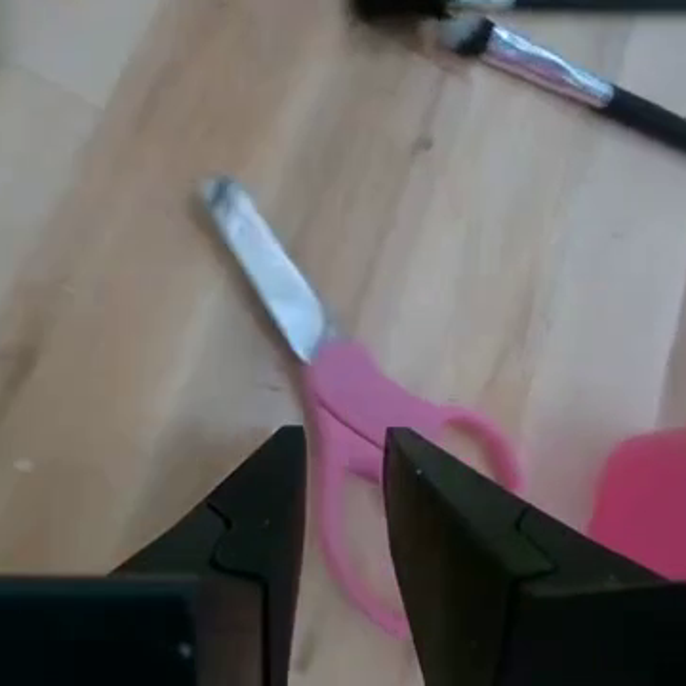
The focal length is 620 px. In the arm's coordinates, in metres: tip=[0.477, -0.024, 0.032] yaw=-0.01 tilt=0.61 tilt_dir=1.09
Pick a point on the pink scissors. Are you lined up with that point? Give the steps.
Pink scissors: at (357, 403)
Spot straight below the gripper: (280, 453)
Offset right in the picture ~ 0.016 m
Offset up in the picture ~ 0.012 m
Picture right, in the arm's axes = (cos(yaw), sin(yaw)) = (cos(-0.01), sin(-0.01)) = (1.000, -0.010)
Picture up, in the arm's axes = (-sin(yaw), cos(yaw)) = (0.010, 1.000)
Move = offset right * picture right + offset up * picture up = 0.016 * (1.000, -0.010) + 0.012 * (0.010, 1.000) = (0.016, 0.012) m
New position = tip + move = (0.477, -0.024) + (0.016, 0.012) = (0.493, -0.012) m
Distance to move = sqrt(0.016**2 + 0.012**2) = 0.02000 m
Lined up (within 0.02 m)? 0.02000 >= 0.02, so no
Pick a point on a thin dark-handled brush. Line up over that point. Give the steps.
Thin dark-handled brush: at (475, 37)
Spot straight below the gripper: (280, 453)
Offset right in the picture ~ 0.055 m
Offset up in the picture ~ 0.118 m
Picture right, in the arm's axes = (cos(yaw), sin(yaw)) = (cos(-0.01), sin(-0.01)) = (1.000, -0.010)
Picture up, in the arm's axes = (-sin(yaw), cos(yaw)) = (0.010, 1.000)
Move = offset right * picture right + offset up * picture up = 0.055 * (1.000, -0.010) + 0.118 * (0.010, 1.000) = (0.056, 0.117) m
New position = tip + move = (0.477, -0.024) + (0.056, 0.117) = (0.533, 0.093) m
Distance to move = sqrt(0.056**2 + 0.117**2) = 0.130 m
Lined up to begin with (within 0.02 m)? 0.130 >= 0.02, so no
